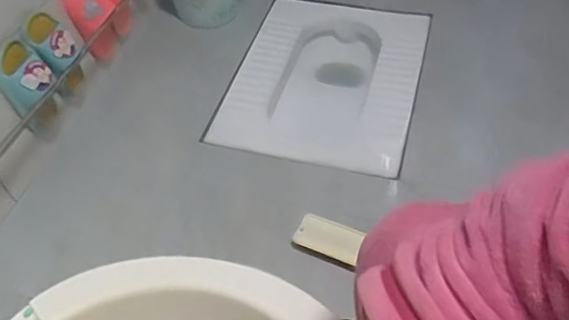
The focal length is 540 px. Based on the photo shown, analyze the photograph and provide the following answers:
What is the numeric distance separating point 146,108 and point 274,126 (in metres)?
0.309

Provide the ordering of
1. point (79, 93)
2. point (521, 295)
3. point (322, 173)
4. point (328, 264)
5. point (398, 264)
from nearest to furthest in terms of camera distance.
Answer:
point (521, 295) → point (398, 264) → point (328, 264) → point (322, 173) → point (79, 93)

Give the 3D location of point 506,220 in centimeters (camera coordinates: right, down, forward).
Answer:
(13.1, 3.5, 31.4)

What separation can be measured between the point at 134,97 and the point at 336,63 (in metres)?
0.526

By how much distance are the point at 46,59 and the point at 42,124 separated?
0.139 metres

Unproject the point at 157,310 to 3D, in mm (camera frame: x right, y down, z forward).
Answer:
(-167, 198, 725)

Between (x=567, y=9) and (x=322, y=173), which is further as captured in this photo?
(x=567, y=9)

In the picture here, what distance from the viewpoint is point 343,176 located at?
1077mm

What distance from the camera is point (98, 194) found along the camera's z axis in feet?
3.554

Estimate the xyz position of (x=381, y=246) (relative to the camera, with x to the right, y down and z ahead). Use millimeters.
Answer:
(80, 71, 445)

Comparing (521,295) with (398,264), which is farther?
(398,264)

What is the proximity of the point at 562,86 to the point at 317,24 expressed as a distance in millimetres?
728

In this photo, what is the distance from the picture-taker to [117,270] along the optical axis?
724 millimetres

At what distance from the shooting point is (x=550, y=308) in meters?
0.289

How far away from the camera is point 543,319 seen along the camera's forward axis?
0.969ft

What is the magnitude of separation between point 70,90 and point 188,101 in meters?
0.282

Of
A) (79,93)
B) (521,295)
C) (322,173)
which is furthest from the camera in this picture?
(79,93)

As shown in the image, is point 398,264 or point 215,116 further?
point 215,116

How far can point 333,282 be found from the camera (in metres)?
0.912

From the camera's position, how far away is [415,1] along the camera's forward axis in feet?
5.006

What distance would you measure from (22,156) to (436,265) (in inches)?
36.78

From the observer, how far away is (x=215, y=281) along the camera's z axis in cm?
71.2

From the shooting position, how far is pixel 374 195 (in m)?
1.058
